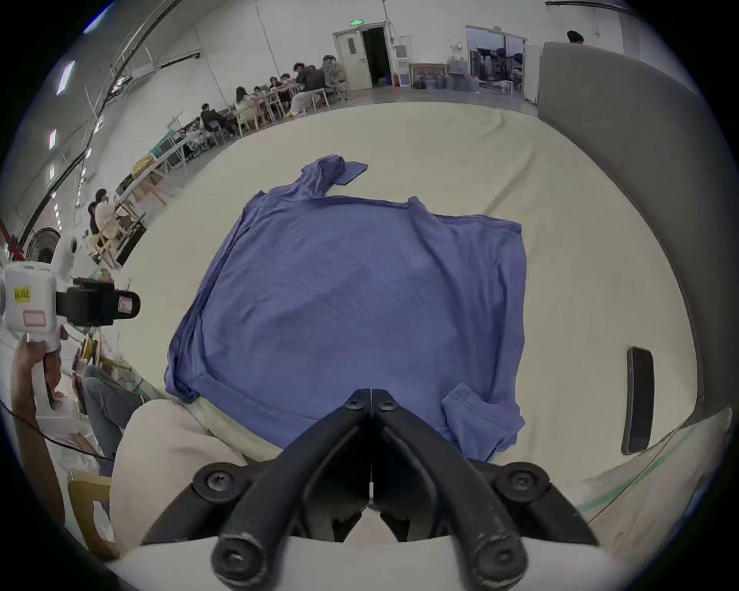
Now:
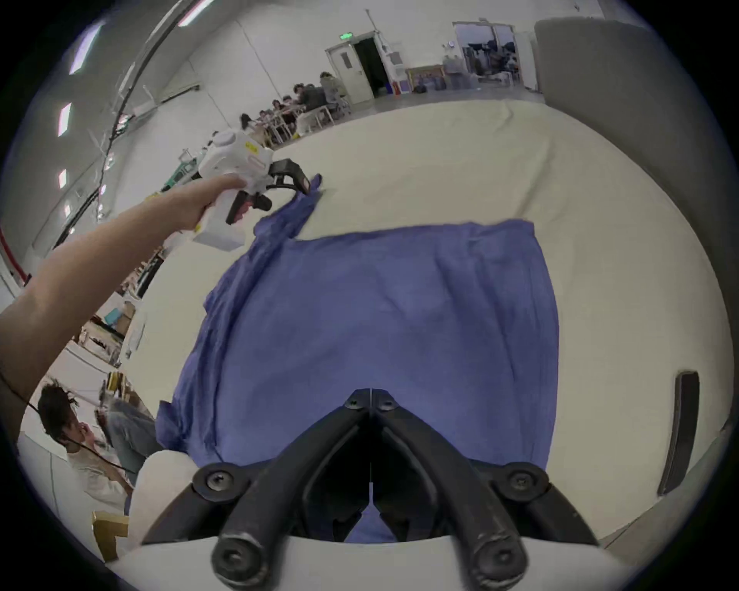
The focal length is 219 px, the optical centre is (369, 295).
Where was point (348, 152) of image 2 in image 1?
[345, 137]
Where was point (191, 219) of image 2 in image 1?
moved
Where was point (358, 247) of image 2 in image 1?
[353, 219]
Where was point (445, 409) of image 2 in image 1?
[422, 344]
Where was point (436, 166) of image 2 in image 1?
[426, 160]
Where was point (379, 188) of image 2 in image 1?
[374, 172]
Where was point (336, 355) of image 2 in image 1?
[332, 301]
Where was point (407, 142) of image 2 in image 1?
[402, 136]
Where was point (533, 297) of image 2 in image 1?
[495, 268]
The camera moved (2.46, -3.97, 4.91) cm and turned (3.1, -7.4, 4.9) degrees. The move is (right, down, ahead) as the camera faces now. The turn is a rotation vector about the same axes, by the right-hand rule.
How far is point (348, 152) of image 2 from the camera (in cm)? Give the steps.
In image 1: (345, 137)
Lens distortion: too large to triangulate
Depth by eye ≈ 59.5 cm
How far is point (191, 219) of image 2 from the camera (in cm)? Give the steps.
In image 1: it moved, so can't triangulate
Depth by eye ≈ 25.2 cm
